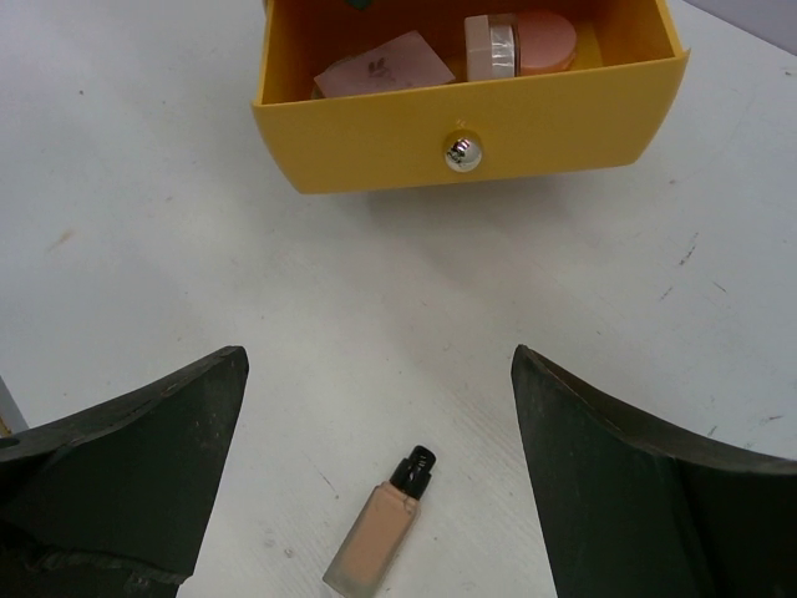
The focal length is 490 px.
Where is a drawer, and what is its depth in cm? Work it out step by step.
Position in the image: (593, 115)
Opposite edges: (257, 96), (674, 96)
Size in the image = 674 - 257 = 417 px
Physical size ≈ 21.9 cm
Distance = focal length · physical size / size in the image = 490 · 21.9 / 417 = 25.7 cm
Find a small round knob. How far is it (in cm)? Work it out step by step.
Position in the image: (463, 155)
Opposite edges: (451, 168), (477, 142)
Size in the image = √((477 - 451)² + (168 - 142)²) = 37 px
Physical size ≈ 2.0 cm
Distance = focal length · physical size / size in the image = 490 · 2.0 / 37 = 26.5 cm
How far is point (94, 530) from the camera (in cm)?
7.7
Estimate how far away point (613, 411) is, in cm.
9.5
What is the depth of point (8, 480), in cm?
6.0
